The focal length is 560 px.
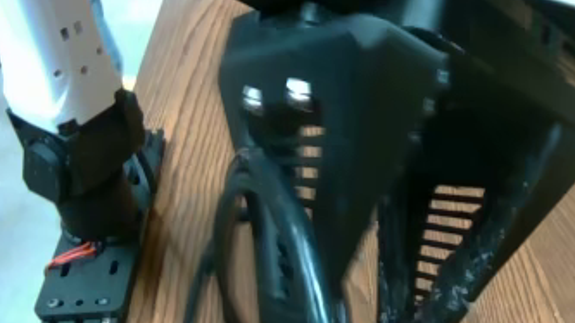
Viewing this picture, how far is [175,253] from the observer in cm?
53.0

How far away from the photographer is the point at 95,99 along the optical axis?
420mm

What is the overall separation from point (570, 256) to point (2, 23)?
1.621ft

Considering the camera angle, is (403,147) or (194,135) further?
(194,135)

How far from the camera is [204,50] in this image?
83.4 cm

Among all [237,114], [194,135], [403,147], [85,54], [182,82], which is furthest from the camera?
[182,82]

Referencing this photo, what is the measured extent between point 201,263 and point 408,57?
43.6 cm

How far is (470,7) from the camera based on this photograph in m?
0.113

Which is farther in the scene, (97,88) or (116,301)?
(116,301)

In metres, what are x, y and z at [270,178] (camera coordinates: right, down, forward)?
(-0.003, 0.004, 0.128)

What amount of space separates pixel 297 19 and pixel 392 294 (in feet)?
0.263

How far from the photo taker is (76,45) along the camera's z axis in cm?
39.4

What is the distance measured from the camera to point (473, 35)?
11.5cm

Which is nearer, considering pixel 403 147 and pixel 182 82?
pixel 403 147

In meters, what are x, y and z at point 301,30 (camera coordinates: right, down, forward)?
(0.004, -0.029, 0.128)

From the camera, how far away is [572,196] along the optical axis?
56.5cm

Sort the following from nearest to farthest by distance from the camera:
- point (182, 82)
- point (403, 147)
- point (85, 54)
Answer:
point (403, 147) → point (85, 54) → point (182, 82)

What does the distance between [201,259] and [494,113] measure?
16.50 inches

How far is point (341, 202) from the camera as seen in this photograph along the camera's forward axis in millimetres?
118

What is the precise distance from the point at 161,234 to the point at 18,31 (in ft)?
0.775

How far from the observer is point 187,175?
2.028 feet

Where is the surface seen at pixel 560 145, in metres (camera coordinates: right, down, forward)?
(0.069, -0.004, 0.134)
